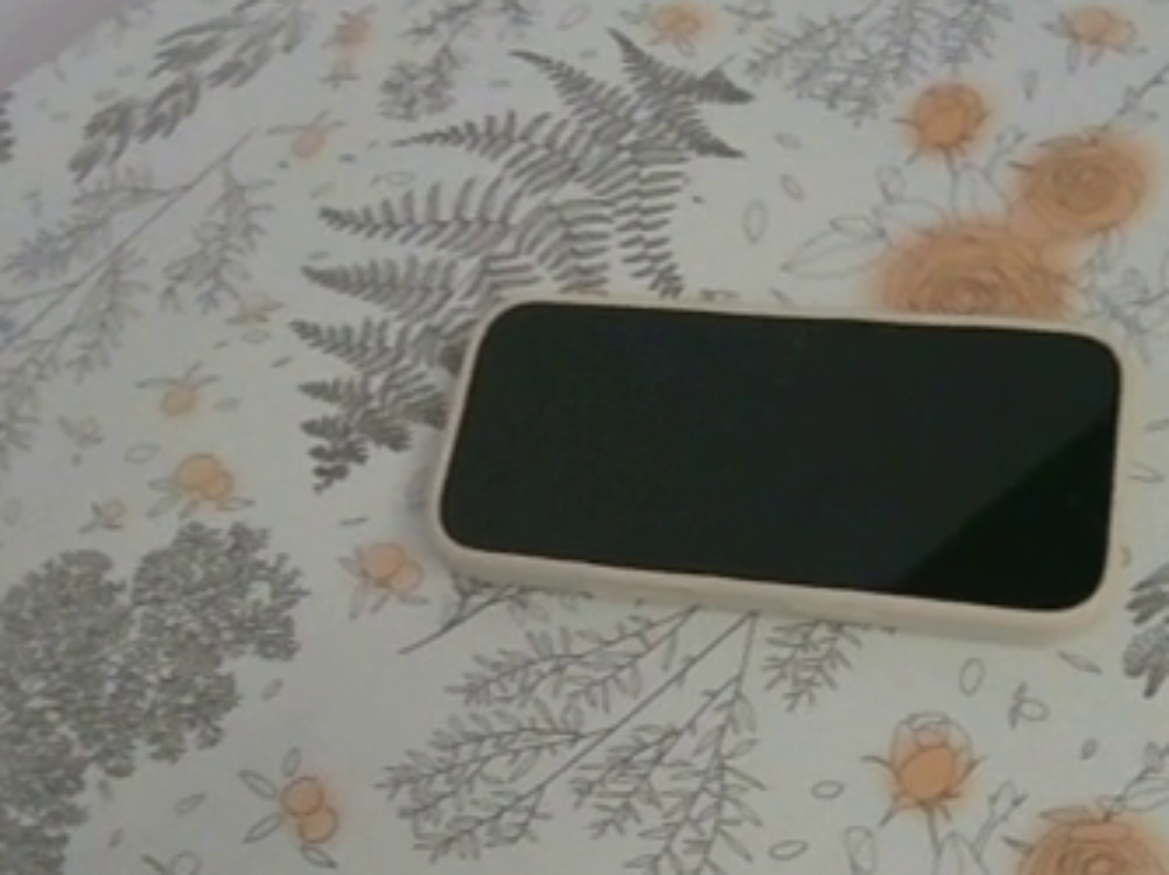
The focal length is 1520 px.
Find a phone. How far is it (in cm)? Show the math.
Position in the image: (824, 463)
Opposite edges: (446, 434), (1123, 487)
Size in the image = √((1123 - 446)² + (487 - 434)²) = 679 px
Real size ≈ 15.0 cm
Depth = focal length · real size / size in the image = 1520 · 15.0 / 679 = 33.6 cm
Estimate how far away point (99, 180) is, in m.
0.45
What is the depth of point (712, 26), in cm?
41.3
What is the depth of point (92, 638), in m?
0.38
